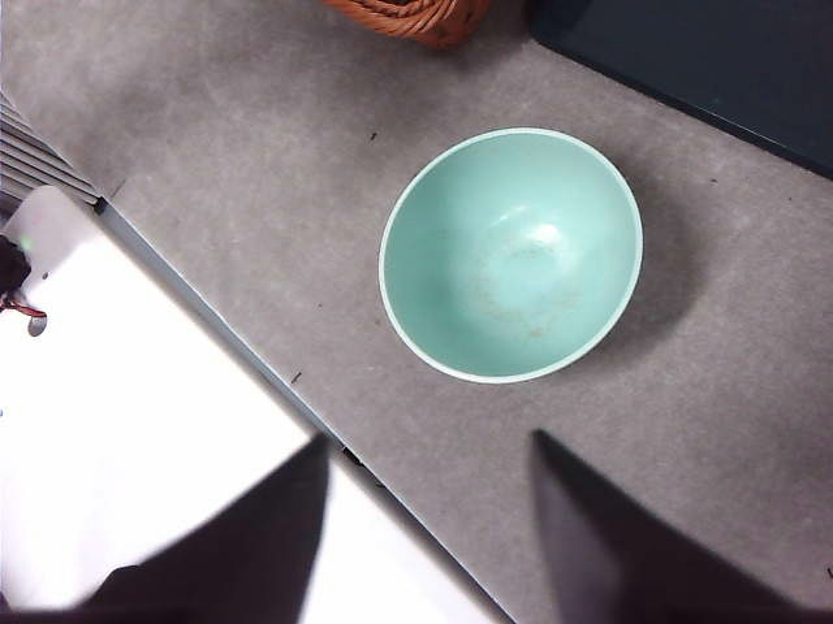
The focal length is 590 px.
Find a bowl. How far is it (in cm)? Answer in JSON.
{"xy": [510, 252], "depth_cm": 31.5}
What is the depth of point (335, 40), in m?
0.399
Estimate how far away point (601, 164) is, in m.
0.259
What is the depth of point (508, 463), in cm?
29.3
